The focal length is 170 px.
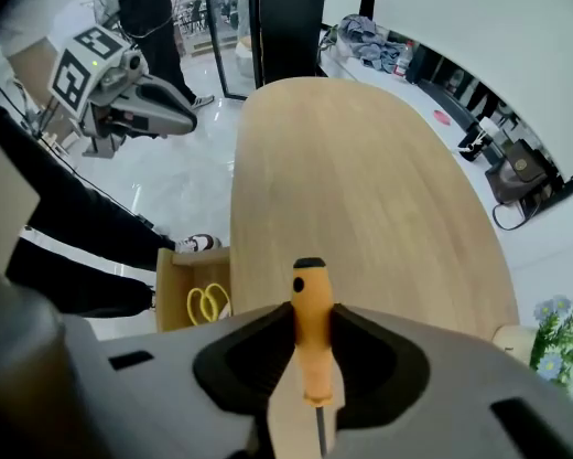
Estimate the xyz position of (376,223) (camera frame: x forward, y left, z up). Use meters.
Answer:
(0.213, -0.127, 0.008)

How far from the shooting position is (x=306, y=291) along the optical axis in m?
0.103

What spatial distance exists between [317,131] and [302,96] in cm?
16.3

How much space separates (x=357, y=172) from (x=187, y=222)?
2.601 feet

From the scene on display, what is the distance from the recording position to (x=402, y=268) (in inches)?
7.30

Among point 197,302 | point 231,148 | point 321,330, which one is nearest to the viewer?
point 321,330

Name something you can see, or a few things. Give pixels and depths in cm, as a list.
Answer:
- screwdriver (312, 288): 10.3 cm

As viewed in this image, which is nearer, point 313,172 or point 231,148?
point 313,172

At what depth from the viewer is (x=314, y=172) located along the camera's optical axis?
0.252 metres

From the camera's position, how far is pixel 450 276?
171mm

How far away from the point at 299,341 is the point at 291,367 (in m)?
0.097

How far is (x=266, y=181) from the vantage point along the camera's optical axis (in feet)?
0.822

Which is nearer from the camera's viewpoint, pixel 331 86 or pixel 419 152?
pixel 419 152

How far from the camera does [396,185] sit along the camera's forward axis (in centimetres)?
23.5

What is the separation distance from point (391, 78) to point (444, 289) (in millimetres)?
1057

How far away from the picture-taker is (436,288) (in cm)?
16.9

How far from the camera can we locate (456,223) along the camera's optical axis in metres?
0.201

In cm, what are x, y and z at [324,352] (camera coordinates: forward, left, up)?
(10.0, -2.4, -8.7)
